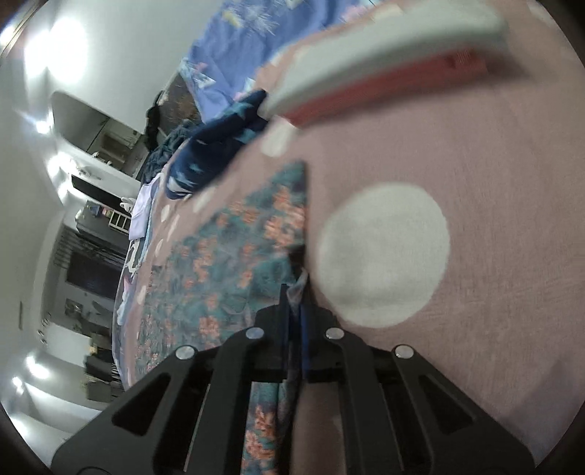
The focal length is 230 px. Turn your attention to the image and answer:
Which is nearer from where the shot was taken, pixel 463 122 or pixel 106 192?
pixel 463 122

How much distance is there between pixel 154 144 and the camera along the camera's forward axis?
133.7cm

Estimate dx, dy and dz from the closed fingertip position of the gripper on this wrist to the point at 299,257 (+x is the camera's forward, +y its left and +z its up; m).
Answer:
(0.002, -0.002, 0.022)

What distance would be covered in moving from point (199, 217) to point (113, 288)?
5152 millimetres

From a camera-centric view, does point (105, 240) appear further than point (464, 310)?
Yes

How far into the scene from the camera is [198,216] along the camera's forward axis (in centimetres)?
33.4

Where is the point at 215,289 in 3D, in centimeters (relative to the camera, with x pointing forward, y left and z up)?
(19.4, 7.1, -5.2)

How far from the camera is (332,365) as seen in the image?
0.07 m

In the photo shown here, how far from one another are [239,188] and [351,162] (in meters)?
0.15

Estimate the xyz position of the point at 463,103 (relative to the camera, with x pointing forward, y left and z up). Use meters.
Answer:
(0.083, -0.095, 0.073)

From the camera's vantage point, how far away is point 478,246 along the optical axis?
6.4 centimetres

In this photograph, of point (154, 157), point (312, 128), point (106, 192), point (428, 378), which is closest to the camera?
point (428, 378)

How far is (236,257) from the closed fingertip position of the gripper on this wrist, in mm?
76

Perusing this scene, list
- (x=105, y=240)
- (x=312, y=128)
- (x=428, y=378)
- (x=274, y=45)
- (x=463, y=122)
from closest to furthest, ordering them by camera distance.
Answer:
(x=428, y=378) → (x=463, y=122) → (x=312, y=128) → (x=274, y=45) → (x=105, y=240)

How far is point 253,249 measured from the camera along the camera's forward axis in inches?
6.75

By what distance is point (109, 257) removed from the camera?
3460 millimetres

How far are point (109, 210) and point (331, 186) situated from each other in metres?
4.82

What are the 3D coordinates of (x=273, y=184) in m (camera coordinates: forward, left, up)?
(0.186, 0.017, 0.041)

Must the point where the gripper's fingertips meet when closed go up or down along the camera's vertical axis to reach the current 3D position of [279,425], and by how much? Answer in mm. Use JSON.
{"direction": "down", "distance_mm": 68}

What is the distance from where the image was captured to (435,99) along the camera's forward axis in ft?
0.32

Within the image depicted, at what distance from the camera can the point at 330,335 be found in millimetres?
76

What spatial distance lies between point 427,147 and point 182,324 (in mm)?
279

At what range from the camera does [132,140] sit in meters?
2.95

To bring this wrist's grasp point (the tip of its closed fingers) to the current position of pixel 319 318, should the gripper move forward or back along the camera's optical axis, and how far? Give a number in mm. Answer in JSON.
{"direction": "back", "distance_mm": 40}

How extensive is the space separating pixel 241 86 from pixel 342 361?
41.82 inches

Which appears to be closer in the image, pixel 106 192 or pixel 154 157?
pixel 154 157

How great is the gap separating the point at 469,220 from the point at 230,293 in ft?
0.55
